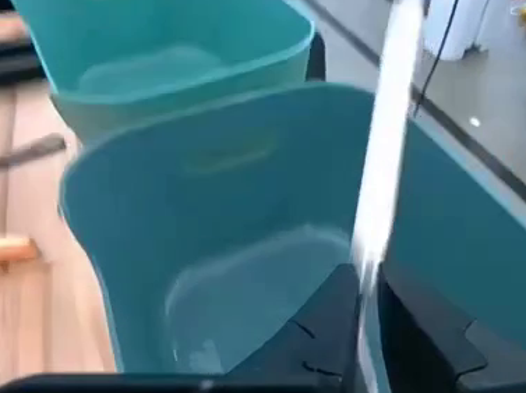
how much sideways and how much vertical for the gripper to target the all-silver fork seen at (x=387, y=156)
right by 5 mm, up by 25 mm
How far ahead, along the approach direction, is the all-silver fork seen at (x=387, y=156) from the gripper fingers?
about 19 mm
